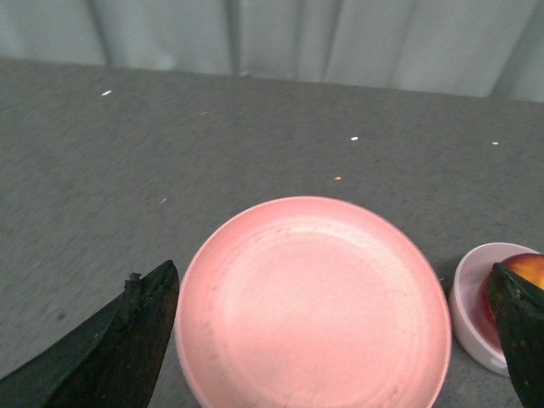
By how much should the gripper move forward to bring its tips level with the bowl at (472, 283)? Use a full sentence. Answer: For the fingertips to be even with the bowl at (472, 283), the arm must advance 18.2 centimeters.
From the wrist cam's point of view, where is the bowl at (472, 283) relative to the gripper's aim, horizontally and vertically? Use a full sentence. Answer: The horizontal and vertical correction to target the bowl at (472, 283) is 15.4 centimeters to the right and 16.5 centimeters down.
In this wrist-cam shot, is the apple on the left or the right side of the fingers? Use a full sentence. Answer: The lateral correction needed for the apple is to the right.
